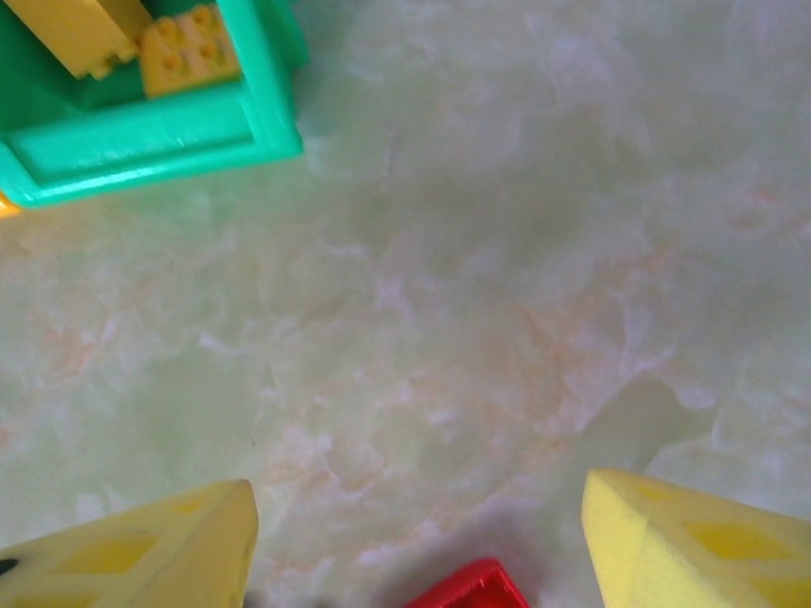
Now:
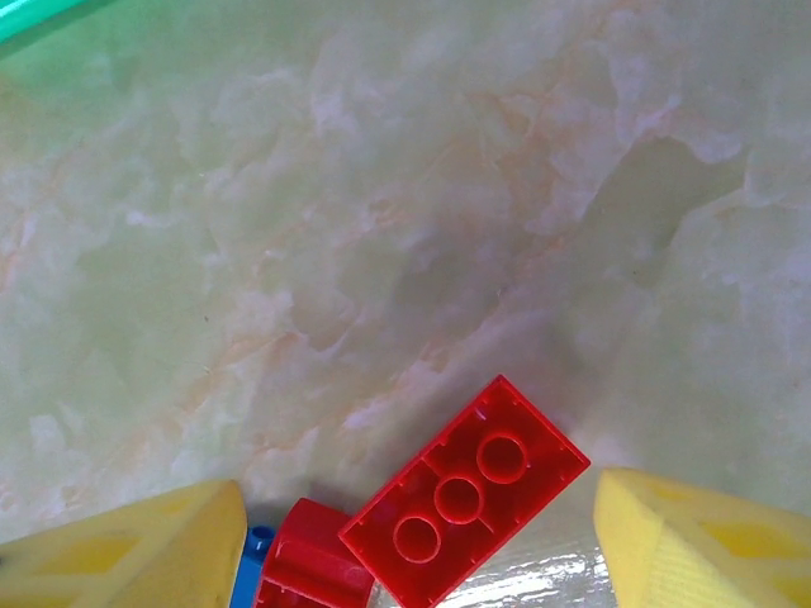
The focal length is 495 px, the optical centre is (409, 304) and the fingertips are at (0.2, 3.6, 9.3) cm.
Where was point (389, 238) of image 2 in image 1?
[422, 411]
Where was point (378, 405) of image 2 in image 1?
[388, 549]
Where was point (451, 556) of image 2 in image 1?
out of view
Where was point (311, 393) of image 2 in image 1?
[333, 526]
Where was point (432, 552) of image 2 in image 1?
out of view
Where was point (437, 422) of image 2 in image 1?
[436, 574]
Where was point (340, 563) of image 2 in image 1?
out of view
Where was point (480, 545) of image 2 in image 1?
out of view
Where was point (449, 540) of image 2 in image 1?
out of view
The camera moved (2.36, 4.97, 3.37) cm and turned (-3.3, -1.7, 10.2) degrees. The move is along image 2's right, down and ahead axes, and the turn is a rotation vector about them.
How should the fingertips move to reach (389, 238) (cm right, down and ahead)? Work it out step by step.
In image 1: (422, 411)
Lens distortion: small
Without the rotation = (422, 411) rotated by (3.3, 1.7, -10.2) degrees = (453, 377)
Parallax in y = 377 - 238 = 139 px
Pixels from centre = 377 - 304 = 73 px
Depth = (focal length × move down - pixels from centre × move ahead) / parallax = (495 × 4.97 - 73 × 3.37) / 139 = (2460.15 - 246.01) / 139 = 2214.14 / 139 = 15.9 cm
Right of the camera = (x - centre x) × depth / focal length = (389 - 409) × 15.9 / 495 = -0.6 cm
Down from the camera = (y - centre y) × depth / focal length = (238 - 304) × 15.9 / 495 = -2.1 cm
From the fingertips = (right, down, depth) - fingertips = (-0.6, -2.1, 15.9) - (0.2, 3.6, 9.3) = (-0.8, -5.7, 6.6) cm
Between the fingers? no
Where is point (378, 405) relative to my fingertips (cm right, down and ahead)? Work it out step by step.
In image 1: (388, 549)
Lens distortion: small
Without the rotation = (388, 549) rotated by (3.3, 1.7, -10.2) degrees = (443, 513)
Parallax in y = 513 - 405 = 108 px
Pixels from centre = 513 - 304 = 209 px
Depth = (focal length × move down - pixels from centre × move ahead) / parallax = (495 × 4.97 - 209 × 3.37) / 108 = (2460.15 - 704.33) / 108 = 1755.82 / 108 = 16.3 cm
Right of the camera = (x - centre x) × depth / focal length = (378 - 409) × 16.3 / 495 = -1.0 cm
Down from the camera = (y - centre y) × depth / focal length = (405 - 304) × 16.3 / 495 = 3.3 cm
From the fingertips = (right, down, depth) - fingertips = (-1.0, 3.3, 16.3) - (0.2, 3.6, 9.3) = (-1.2, -0.3, 7.0) cm
Between the fingers? no
